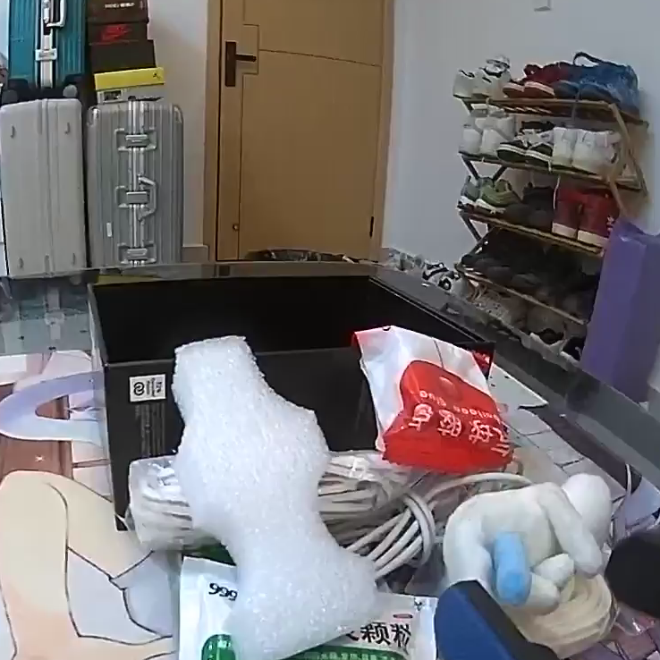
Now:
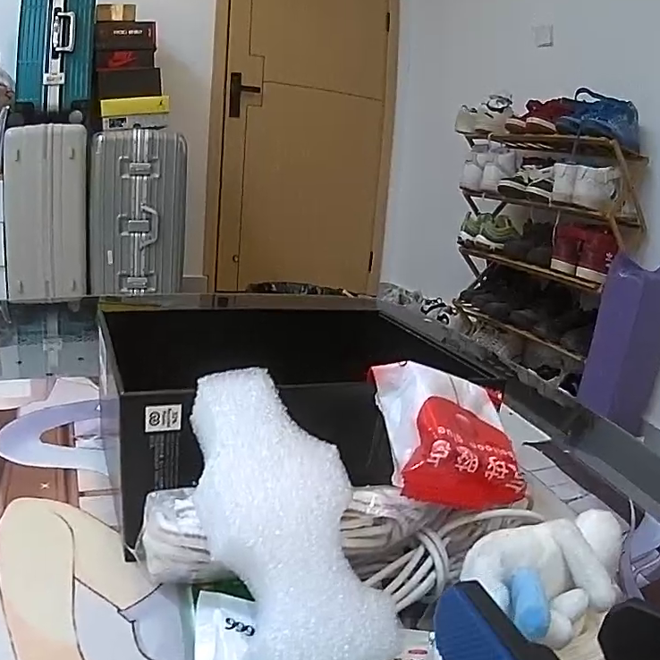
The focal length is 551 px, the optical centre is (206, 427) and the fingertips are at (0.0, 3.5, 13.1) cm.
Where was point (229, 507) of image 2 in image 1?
[207, 474]
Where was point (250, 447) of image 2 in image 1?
[228, 414]
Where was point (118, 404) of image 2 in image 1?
[103, 376]
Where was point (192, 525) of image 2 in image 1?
[175, 492]
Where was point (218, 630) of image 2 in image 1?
[202, 596]
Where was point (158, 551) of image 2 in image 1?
[144, 519]
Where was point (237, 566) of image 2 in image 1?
[218, 532]
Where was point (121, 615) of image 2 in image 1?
[112, 583]
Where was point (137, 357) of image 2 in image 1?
[123, 329]
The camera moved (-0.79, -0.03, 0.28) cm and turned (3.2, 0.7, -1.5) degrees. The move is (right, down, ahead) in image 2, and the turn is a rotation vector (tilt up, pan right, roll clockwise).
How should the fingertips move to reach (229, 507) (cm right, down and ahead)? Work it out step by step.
In image 1: (207, 474)
Lens distortion: small
With the camera's turn undone = (207, 474) rotated by (-3.2, -0.7, 1.5) degrees = (199, 505)
Disparity in x = 199 − 229 = -30 px
Pixels from centre = 199 − 206 = -7 px
Depth = (focal length × move right − pixels from centre × move ahead) ÷ disparity = (551 × (-0.79) − (-7) × 0.28) ÷ (-30) = (-435.29 − (-1.96)) ÷ (-30) = -433.33 ÷ (-30) = 14.4 cm
Right of the camera = (x − centre x) × depth ÷ focal length = (229 − 206) × 14.4 ÷ 551 = 0.6 cm
Down from the camera = (y − centre y) × depth ÷ focal length = (507 − 427) × 14.4 ÷ 551 = 2.1 cm
From the fingertips = (right, down, depth) − fingertips = (0.6, 2.1, 14.4) − (0.0, 3.5, 13.1) = (0.6, -1.4, 1.3) cm
Between the fingers? no
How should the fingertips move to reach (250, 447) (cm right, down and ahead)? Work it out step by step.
In image 1: (228, 414)
Lens distortion: small
With the camera's turn undone = (228, 414) rotated by (-3.2, -0.7, 1.5) degrees = (221, 445)
Disparity in x = 221 − 250 = -29 px
Pixels from centre = 221 − 206 = 15 px
Depth = (focal length × move right − pixels from centre × move ahead) ÷ disparity = (551 × (-0.79) − 15 × 0.28) ÷ (-29) = (-435.29 − 4.2) ÷ (-29) = -439.49 ÷ (-29) = 15.2 cm
Right of the camera = (x − centre x) × depth ÷ focal length = (250 − 206) × 15.2 ÷ 551 = 1.2 cm
Down from the camera = (y − centre y) × depth ÷ focal length = (447 − 427) × 15.2 ÷ 551 = 0.6 cm
From the fingertips = (right, down, depth) − fingertips = (1.2, 0.6, 15.2) − (0.0, 3.5, 13.1) = (1.2, -2.9, 2.1) cm
Between the fingers? no
